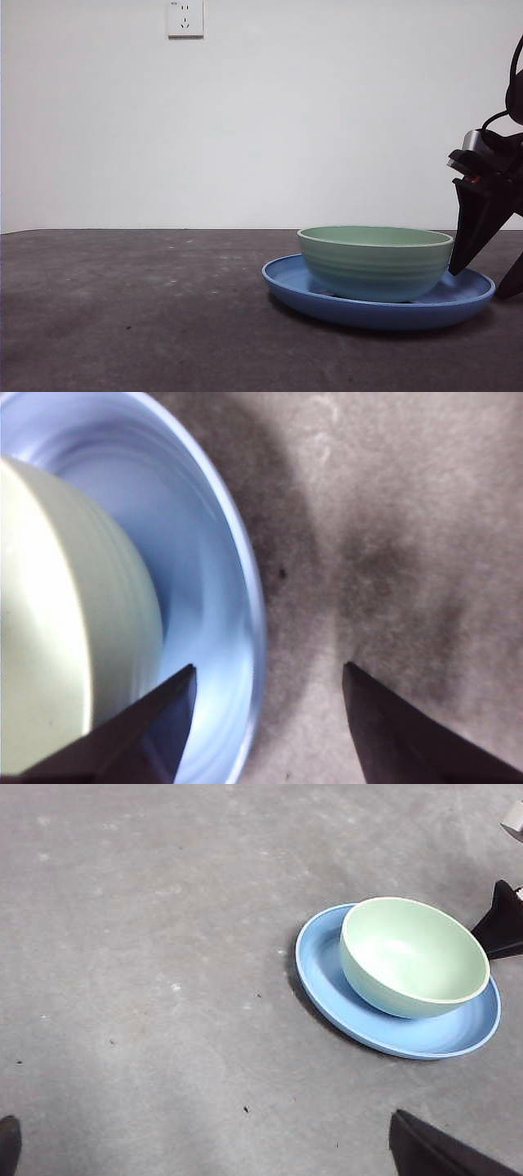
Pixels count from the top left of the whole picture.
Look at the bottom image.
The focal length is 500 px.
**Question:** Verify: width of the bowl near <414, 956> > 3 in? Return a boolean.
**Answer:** True

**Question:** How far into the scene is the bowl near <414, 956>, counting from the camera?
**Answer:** 52 cm.

